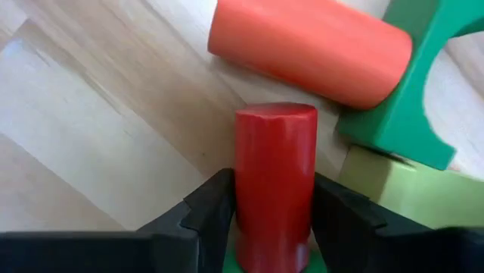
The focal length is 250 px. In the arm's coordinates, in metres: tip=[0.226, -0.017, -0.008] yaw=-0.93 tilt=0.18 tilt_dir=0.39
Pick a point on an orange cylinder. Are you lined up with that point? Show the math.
Orange cylinder: pixel (310, 48)
Going straight down, the gripper lands at: (269, 179)
Gap right in the picture ≈ 0.008 m
Gap up in the picture ≈ 0.051 m
Picture right, in the arm's axes = (cos(yaw), sin(yaw)) = (cos(-0.93), sin(-0.93)) = (0.598, -0.802)
Picture up, in the arm's axes = (-sin(yaw), cos(yaw)) = (0.802, 0.598)
Move = gap right * picture right + gap up * picture up = 0.008 * (0.598, -0.802) + 0.051 * (0.802, 0.598) = (0.046, 0.024) m
Goal = tip + move = (0.226, -0.017) + (0.046, 0.024) = (0.272, 0.007) m
Distance to move = sqrt(0.046^2 + 0.024^2) = 0.052 m
Lined up (within 0.02 m)? 0.052 >= 0.02, so no
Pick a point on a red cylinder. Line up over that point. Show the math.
Red cylinder: pixel (274, 174)
Going straight down, the gripper lands at: (269, 179)
Gap right in the picture ≈ -0.002 m
Gap up in the picture ≈ 0.012 m
Picture right, in the arm's axes = (cos(yaw), sin(yaw)) = (cos(-0.93), sin(-0.93)) = (0.598, -0.802)
Picture up, in the arm's axes = (-sin(yaw), cos(yaw)) = (0.802, 0.598)
Move = gap right * picture right + gap up * picture up = -0.002 * (0.598, -0.802) + 0.012 * (0.802, 0.598) = (0.008, 0.009) m
Goal = tip + move = (0.226, -0.017) + (0.008, 0.009) = (0.234, -0.008) m
Distance to move = sqrt(0.008^2 + 0.009^2) = 0.012 m
Lined up before moving (within 0.02 m)? 0.012 < 0.02, so yes
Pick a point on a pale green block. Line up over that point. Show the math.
Pale green block: pixel (412, 192)
Going straight down, the gripper lands at: (269, 179)
Gap right in the picture ≈ 0.048 m
Gap up in the picture ≈ 0.003 m
Picture right, in the arm's axes = (cos(yaw), sin(yaw)) = (cos(-0.93), sin(-0.93)) = (0.598, -0.802)
Picture up, in the arm's axes = (-sin(yaw), cos(yaw)) = (0.802, 0.598)
Move = gap right * picture right + gap up * picture up = 0.048 * (0.598, -0.802) + 0.003 * (0.802, 0.598) = (0.031, -0.037) m
Goal = tip + move = (0.226, -0.017) + (0.031, -0.037) = (0.257, -0.054) m
Distance to move = sqrt(0.031^2 + (-0.037)^2) = 0.048 m
Lined up before moving (within 0.02 m)? 0.048 >= 0.02, so no
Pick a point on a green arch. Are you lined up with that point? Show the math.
Green arch: pixel (421, 83)
Going straight down, the gripper lands at: (269, 179)
Gap right in the picture ≈ 0.045 m
Gap up in the picture ≈ 0.041 m
Picture right, in the arm's axes = (cos(yaw), sin(yaw)) = (cos(-0.93), sin(-0.93)) = (0.598, -0.802)
Picture up, in the arm's axes = (-sin(yaw), cos(yaw)) = (0.802, 0.598)
Move = gap right * picture right + gap up * picture up = 0.045 * (0.598, -0.802) + 0.041 * (0.802, 0.598) = (0.060, -0.012) m
Goal = tip + move = (0.226, -0.017) + (0.060, -0.012) = (0.286, -0.029) m
Distance to move = sqrt(0.060^2 + (-0.012)^2) = 0.061 m
Lined up (within 0.02 m)? 0.061 >= 0.02, so no
